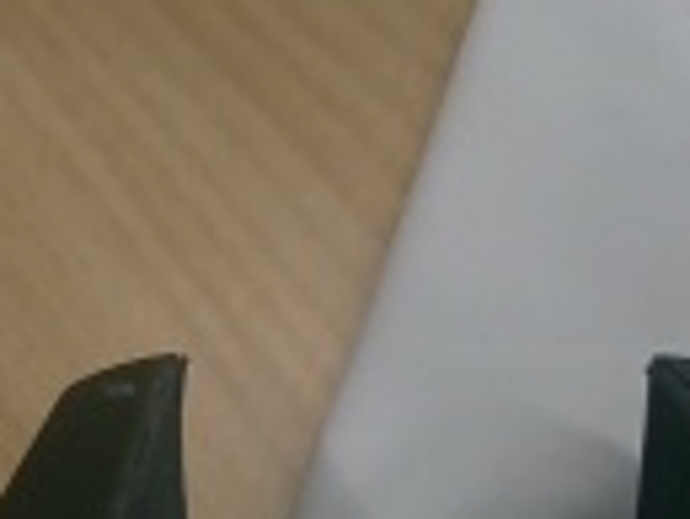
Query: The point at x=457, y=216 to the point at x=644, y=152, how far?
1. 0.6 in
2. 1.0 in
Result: 2.
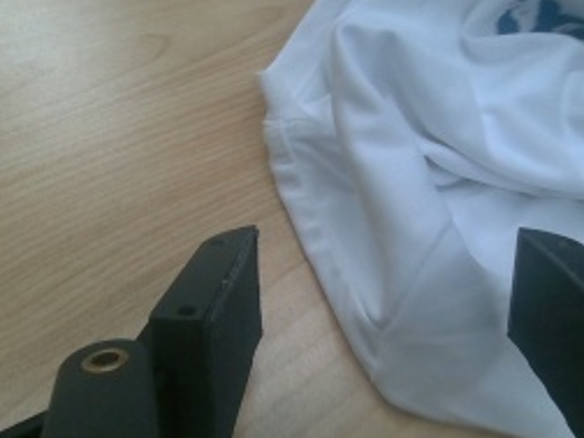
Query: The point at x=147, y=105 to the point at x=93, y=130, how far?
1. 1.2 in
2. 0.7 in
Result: 2.
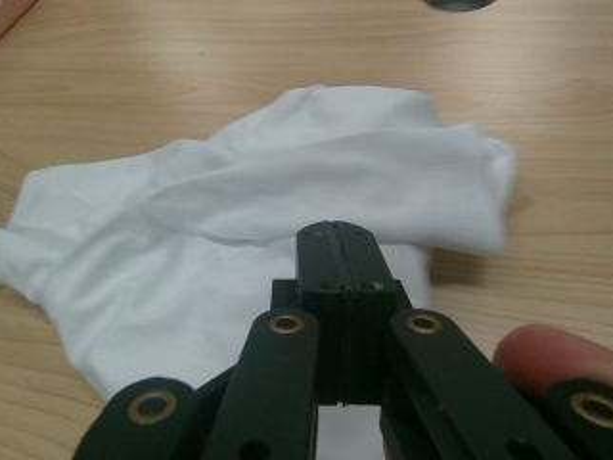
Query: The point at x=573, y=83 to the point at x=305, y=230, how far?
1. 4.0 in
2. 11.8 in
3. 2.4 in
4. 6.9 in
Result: 4.
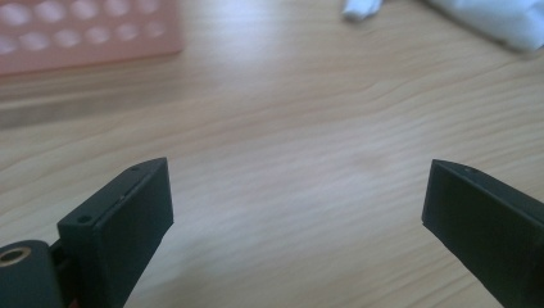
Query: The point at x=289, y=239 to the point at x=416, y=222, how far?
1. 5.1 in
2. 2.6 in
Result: 2.
